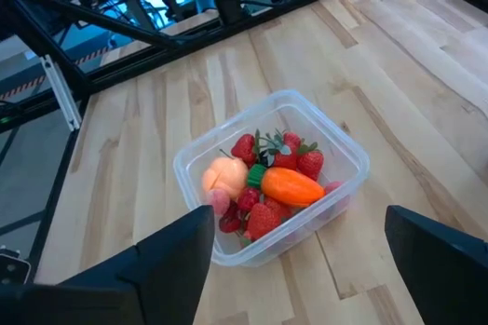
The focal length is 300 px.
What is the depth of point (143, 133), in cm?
51.4
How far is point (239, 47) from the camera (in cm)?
60.2
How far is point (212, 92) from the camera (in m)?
0.532
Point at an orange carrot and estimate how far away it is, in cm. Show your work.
Location: (284, 184)
Opposite edges: (278, 201), (292, 170)
Span in the image = √((292 − 278)² + (201 − 170)²) = 34 px
Actual span ≈ 3.6 cm
Distance = focal length × actual span ÷ span in the image = 300 × 3.6 ÷ 34 = 31.8 cm
